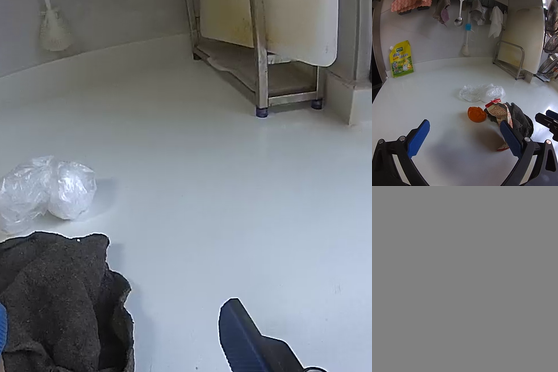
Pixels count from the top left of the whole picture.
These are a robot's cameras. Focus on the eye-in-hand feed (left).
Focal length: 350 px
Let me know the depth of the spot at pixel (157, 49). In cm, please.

49.9 centimeters.

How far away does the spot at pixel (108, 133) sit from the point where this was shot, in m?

0.348 meters.

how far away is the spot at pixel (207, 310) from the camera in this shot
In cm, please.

18.2 centimeters.

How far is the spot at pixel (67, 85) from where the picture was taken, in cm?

48.4 centimeters.

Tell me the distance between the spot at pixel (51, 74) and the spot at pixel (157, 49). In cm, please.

16.1 centimeters.

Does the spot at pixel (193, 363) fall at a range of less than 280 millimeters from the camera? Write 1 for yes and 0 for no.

1

